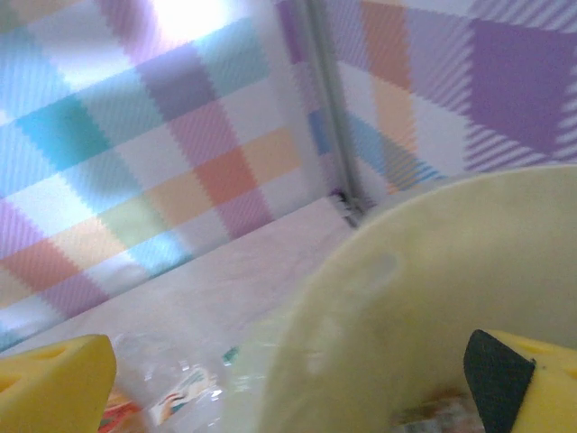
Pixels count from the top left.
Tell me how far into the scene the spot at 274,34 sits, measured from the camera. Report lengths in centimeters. 51.9 centimeters.
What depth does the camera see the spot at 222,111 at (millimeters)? Estimated at 557 millimeters.
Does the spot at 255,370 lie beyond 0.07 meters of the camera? Yes.
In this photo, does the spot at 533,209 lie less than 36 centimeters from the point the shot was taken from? Yes.
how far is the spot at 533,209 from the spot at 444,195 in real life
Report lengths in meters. Close to 0.050 meters.
